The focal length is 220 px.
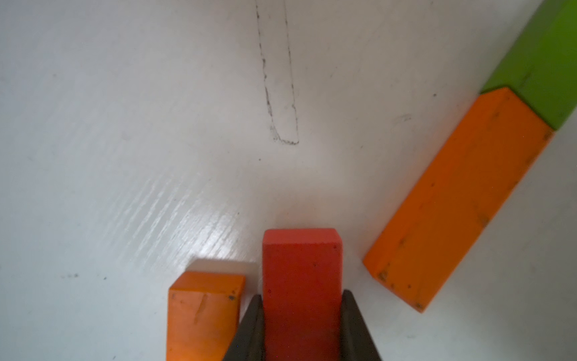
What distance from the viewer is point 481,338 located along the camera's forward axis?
109 millimetres

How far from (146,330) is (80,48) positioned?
11.0cm

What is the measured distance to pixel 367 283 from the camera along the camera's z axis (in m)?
0.106

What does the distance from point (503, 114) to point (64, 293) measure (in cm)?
18.7

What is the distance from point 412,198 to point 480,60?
0.063m

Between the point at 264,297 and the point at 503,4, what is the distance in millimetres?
149

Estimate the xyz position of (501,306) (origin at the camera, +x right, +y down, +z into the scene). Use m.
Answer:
(0.105, 0.058, 0.108)

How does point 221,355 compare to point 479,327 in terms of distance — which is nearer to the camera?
point 221,355

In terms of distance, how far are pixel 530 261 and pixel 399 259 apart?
0.077m

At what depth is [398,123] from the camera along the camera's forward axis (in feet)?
0.315

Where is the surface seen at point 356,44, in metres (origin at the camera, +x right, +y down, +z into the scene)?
(0.028, -0.053, 0.092)

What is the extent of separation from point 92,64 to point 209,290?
92 millimetres

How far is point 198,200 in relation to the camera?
0.315 ft

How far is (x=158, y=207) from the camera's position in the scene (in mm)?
95

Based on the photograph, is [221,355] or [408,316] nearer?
[221,355]

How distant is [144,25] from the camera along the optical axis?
0.088 metres

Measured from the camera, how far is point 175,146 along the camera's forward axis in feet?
0.304

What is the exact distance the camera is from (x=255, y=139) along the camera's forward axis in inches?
3.73

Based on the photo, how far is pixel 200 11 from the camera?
0.089m

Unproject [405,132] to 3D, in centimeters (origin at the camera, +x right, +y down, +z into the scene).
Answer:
(5.1, -2.0, 9.7)
